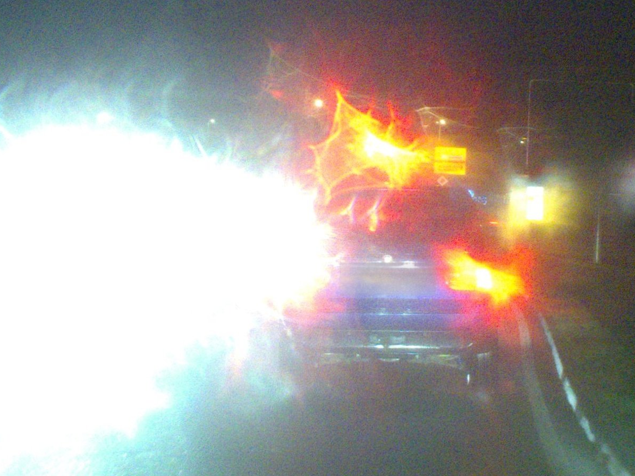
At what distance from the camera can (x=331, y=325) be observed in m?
13.8

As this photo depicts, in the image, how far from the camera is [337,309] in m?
13.8

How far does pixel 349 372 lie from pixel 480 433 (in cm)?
111

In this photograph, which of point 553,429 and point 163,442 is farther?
point 553,429

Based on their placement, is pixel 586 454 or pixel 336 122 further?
pixel 336 122

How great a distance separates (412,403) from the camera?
45.2 ft

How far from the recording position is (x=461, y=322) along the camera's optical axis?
13796 millimetres

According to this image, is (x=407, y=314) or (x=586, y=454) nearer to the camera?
(x=586, y=454)

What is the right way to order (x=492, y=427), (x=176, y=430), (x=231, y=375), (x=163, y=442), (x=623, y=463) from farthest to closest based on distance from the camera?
(x=231, y=375)
(x=492, y=427)
(x=176, y=430)
(x=163, y=442)
(x=623, y=463)

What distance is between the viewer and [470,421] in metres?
13.6

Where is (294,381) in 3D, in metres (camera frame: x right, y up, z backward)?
(-0.18, -1.08, -13.83)

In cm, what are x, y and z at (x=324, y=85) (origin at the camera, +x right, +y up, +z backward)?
(6, 115, -1378)

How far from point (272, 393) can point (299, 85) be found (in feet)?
7.74

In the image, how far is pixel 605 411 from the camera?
13013 millimetres

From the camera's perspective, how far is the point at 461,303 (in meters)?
13.8

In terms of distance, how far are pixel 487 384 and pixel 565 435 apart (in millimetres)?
1308

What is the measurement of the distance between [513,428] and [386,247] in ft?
5.44

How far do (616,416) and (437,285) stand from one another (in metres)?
1.84

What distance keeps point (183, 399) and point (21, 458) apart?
3316 mm

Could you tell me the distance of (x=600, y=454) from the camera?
11.1 metres

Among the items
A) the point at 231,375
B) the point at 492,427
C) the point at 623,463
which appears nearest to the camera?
the point at 623,463

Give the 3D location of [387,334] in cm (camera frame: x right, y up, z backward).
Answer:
(53, -72, -1374)

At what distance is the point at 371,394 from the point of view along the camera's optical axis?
544 inches
